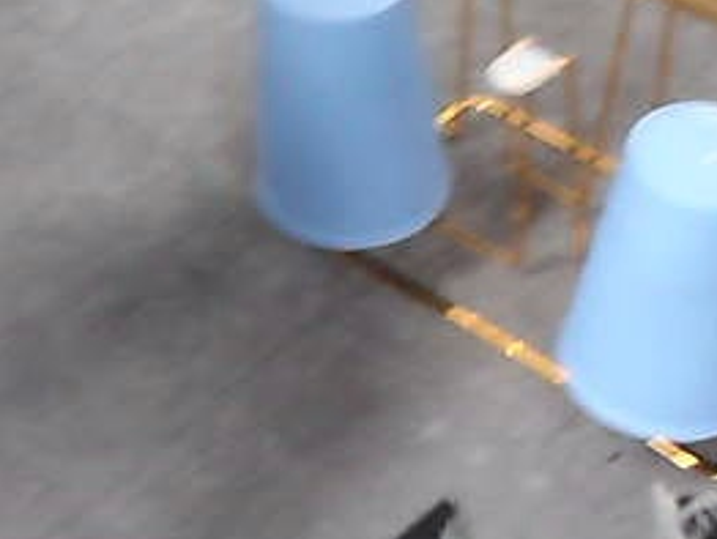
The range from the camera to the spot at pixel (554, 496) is 48 cm.
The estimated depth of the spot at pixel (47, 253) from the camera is 58 cm.
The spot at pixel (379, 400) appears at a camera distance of 51 cm.
